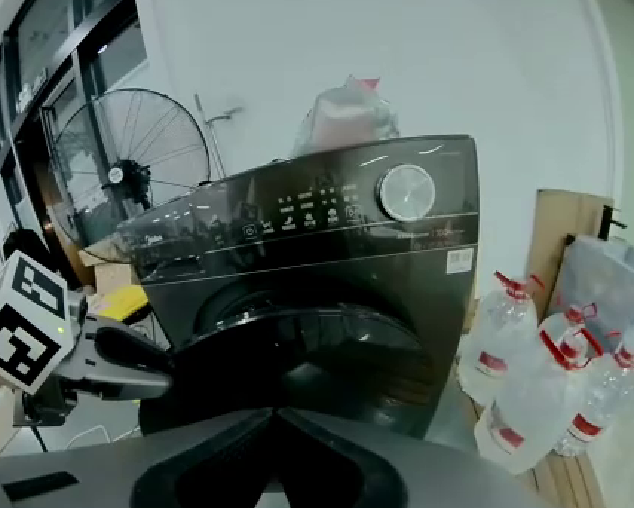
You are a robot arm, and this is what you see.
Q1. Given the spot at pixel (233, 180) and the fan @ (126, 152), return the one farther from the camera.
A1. Farther: the fan @ (126, 152)

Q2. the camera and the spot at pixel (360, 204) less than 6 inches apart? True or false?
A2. False.

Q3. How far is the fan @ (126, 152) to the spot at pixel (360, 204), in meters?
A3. About 1.669 meters apart.

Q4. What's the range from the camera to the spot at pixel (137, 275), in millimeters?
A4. It's 373 millimeters away.

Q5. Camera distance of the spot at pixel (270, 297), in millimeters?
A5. I'd say 336 millimeters.

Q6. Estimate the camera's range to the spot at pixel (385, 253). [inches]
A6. The depth is 11.7 inches.

